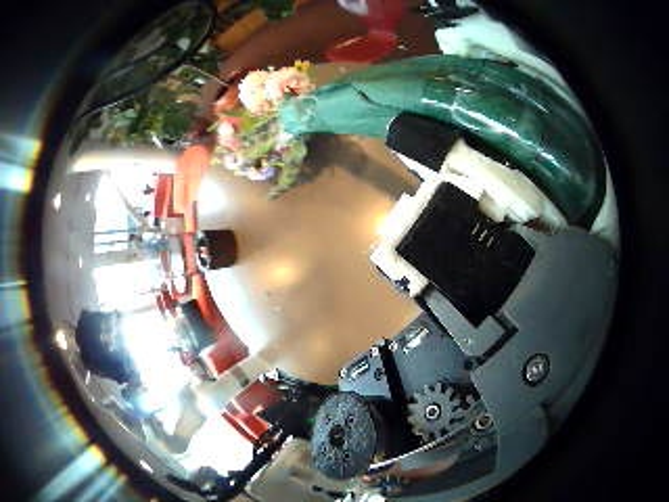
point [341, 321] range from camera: 29.3 cm
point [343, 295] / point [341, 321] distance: 5.5 cm
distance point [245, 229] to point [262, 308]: 22.0 cm
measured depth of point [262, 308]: 39.3 cm
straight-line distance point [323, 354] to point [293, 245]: 25.8 cm
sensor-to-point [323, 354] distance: 32.1 cm
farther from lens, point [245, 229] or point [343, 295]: point [245, 229]
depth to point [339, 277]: 28.7 cm
